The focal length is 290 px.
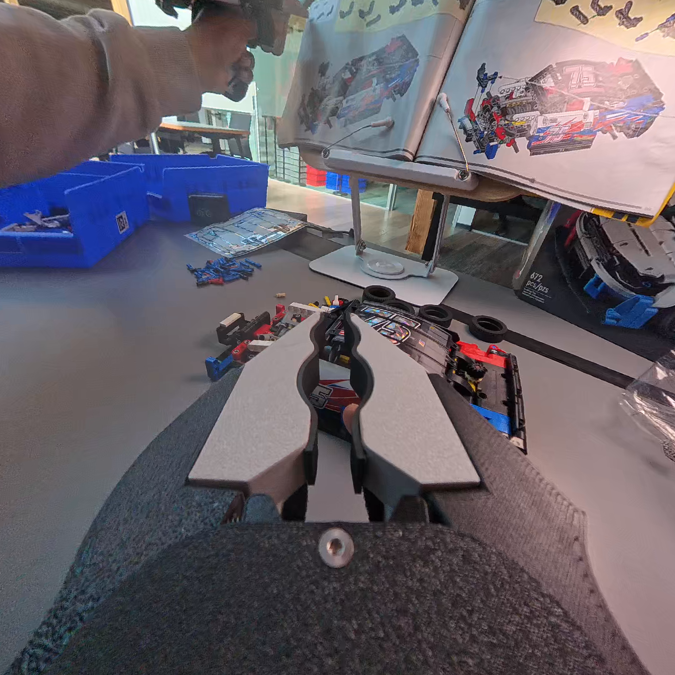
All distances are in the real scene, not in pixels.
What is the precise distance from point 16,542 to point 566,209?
1.952 ft

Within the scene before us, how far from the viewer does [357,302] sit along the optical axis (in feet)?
0.884

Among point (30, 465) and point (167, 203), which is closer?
point (30, 465)

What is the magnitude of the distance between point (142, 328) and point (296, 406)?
31.4 centimetres

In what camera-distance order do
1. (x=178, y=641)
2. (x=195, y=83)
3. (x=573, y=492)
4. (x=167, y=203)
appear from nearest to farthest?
(x=178, y=641) → (x=573, y=492) → (x=195, y=83) → (x=167, y=203)

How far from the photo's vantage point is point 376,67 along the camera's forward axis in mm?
376

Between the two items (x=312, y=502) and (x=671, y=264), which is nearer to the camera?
(x=312, y=502)

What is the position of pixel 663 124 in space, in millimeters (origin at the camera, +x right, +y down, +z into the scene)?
(312, -203, 285)

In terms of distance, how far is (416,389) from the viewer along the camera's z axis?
88mm

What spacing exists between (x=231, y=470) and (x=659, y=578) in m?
0.258

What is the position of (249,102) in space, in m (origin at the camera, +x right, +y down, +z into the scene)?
(-0.829, -2.187, 2.775)

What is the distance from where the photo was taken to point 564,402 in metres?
0.281

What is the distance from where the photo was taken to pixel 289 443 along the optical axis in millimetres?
71

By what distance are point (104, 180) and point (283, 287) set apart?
0.318m

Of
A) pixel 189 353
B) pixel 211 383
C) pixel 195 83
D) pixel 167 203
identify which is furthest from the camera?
pixel 167 203

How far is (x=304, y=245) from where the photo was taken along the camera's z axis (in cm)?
58.8

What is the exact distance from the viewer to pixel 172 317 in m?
0.343

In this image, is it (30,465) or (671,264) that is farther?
(671,264)

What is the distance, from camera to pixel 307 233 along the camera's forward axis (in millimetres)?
649

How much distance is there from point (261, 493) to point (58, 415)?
255mm

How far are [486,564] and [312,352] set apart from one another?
0.238 ft

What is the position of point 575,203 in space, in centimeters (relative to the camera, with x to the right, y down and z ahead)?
(25.3, -14.3, 31.5)

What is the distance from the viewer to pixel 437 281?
0.486 meters
